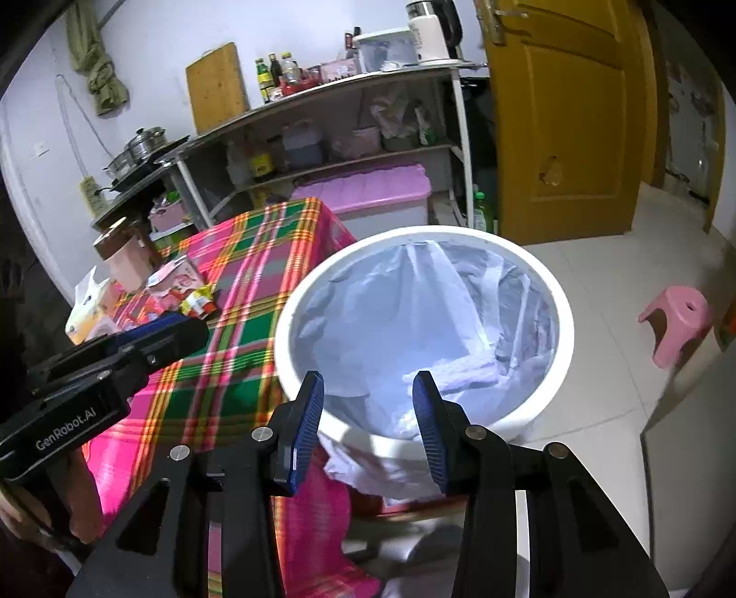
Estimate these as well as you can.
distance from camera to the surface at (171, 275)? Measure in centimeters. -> 30.7
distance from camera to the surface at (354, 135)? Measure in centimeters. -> 98.8
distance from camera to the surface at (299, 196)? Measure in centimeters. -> 104.6
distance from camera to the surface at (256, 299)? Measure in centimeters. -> 29.3
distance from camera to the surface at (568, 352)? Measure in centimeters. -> 15.6
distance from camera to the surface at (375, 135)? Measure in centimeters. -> 100.0
